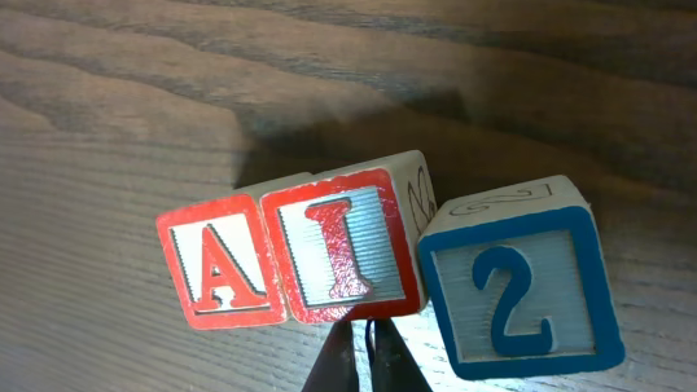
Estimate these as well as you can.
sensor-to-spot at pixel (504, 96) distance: 0.09 m
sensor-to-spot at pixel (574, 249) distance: 0.07 m
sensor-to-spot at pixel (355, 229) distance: 0.08 m
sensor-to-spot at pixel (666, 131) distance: 0.08 m
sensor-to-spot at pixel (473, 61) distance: 0.10 m
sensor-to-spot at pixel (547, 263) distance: 0.07 m
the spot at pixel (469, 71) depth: 0.10 m
